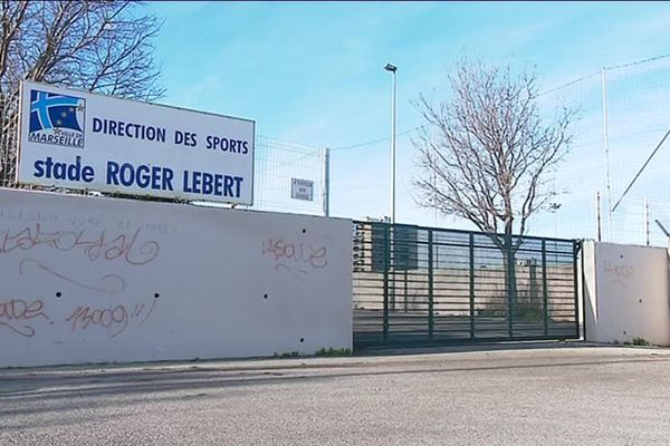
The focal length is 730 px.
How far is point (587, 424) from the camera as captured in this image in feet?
24.5

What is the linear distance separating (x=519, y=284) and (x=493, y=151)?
782cm

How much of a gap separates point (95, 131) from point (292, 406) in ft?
22.4

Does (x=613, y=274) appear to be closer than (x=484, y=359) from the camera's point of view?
No

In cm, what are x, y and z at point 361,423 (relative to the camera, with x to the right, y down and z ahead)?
(26, 199, 724)

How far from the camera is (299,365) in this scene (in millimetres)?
12508

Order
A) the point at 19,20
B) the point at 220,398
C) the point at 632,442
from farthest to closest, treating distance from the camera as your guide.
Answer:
the point at 19,20 → the point at 220,398 → the point at 632,442

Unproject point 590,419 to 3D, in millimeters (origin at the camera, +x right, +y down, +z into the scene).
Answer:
(2699, 2085, 7730)

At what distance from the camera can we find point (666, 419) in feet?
25.5

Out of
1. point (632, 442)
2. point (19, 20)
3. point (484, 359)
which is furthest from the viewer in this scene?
point (19, 20)

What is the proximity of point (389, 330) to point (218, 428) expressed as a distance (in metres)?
8.83

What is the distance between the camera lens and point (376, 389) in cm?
957

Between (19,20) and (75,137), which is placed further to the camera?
(19,20)

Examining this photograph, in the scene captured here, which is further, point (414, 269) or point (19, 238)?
point (414, 269)

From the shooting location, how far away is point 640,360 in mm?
14844

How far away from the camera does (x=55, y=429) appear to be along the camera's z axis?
6.64 meters

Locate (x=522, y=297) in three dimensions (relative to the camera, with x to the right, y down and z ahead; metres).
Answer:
(4.56, 1.81, 17.80)

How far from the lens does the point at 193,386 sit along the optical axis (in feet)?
31.3

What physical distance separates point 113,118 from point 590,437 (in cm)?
949

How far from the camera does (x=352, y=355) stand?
1436cm

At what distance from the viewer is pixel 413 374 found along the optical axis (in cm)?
1140

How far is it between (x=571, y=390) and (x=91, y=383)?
6450mm

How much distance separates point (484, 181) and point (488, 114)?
7.49 ft
